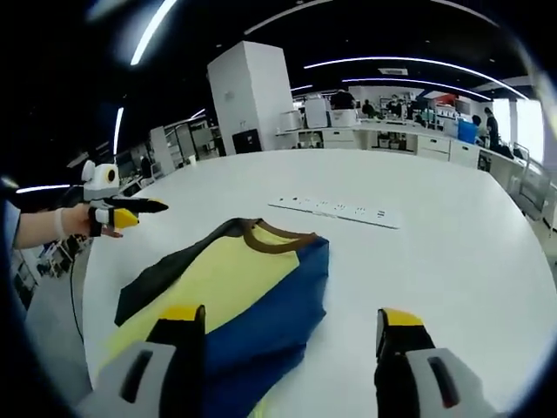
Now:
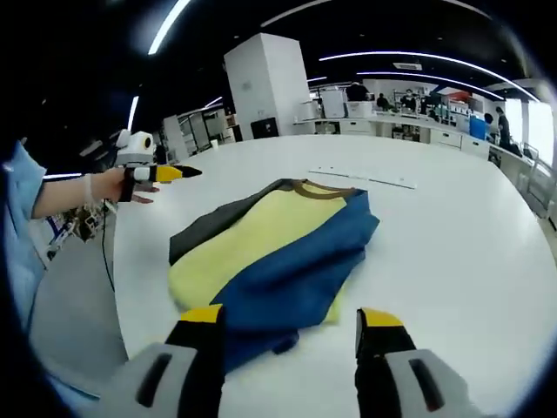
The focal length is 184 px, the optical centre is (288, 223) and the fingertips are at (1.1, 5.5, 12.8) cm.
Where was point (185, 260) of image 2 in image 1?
[130, 325]
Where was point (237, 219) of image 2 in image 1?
[177, 276]
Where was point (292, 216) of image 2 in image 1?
[239, 275]
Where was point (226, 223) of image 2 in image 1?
[167, 281]
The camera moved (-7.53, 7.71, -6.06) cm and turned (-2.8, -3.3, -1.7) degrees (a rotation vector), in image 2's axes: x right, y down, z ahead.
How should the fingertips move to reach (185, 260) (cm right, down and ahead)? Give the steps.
Same point in image 1: (130, 325)
Lens distortion: too large to triangulate
Depth ≈ 21.4 cm
Right of the camera ≈ -13.7 cm
Down from the camera ≈ 4.9 cm
From the fingertips = (right, down, depth) - fingertips = (-13.7, 4.9, 21.4) - (1.1, 5.5, 12.8) = (-14.8, -0.6, 8.6) cm
Between the fingers? no
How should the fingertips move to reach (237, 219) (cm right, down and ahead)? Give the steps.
Same point in image 1: (177, 276)
Lens distortion: too large to triangulate
Depth ≈ 32.6 cm
Right of the camera ≈ -9.3 cm
Down from the camera ≈ -0.9 cm
From the fingertips = (right, down, depth) - fingertips = (-9.3, -0.9, 32.6) - (1.1, 5.5, 12.8) = (-10.4, -6.4, 19.8) cm
Between the fingers? no
